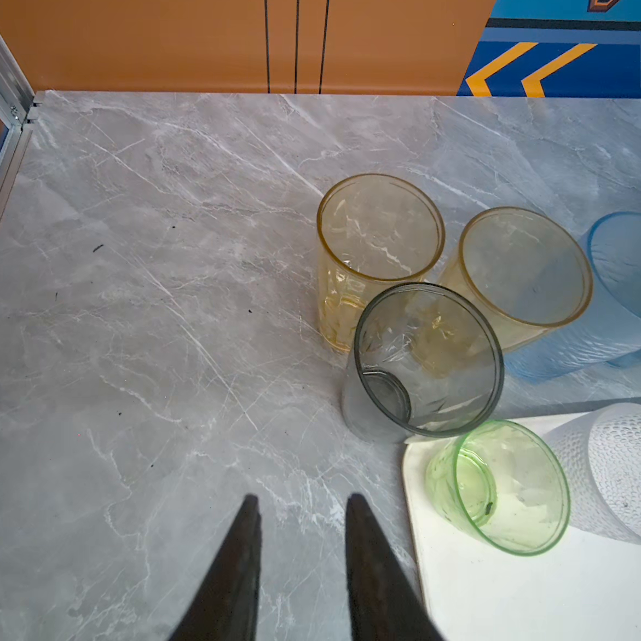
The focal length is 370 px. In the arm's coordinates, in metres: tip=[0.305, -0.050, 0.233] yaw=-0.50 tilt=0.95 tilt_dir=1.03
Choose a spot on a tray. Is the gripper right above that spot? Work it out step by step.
Tray: at (520, 603)
Going straight down, the gripper lands at: (285, 516)
Offset right in the picture ≈ 0.174 m
Offset up in the picture ≈ -0.054 m
Picture right, in the arm's axes = (cos(yaw), sin(yaw)) = (cos(-0.50), sin(-0.50)) = (0.878, -0.479)
Picture up, in the arm's axes = (-sin(yaw), cos(yaw)) = (0.479, 0.878)
Move = offset right × picture right + offset up × picture up = 0.174 × (0.878, -0.479) + (-0.054) × (0.479, 0.878) = (0.127, -0.131) m
Target = tip + move = (0.305, -0.050) + (0.127, -0.131) = (0.432, -0.181) m
Length of the move = √(0.127² + (-0.131)²) = 0.182 m
Lined up (within 0.02 m)? 0.182 ≥ 0.02, so no
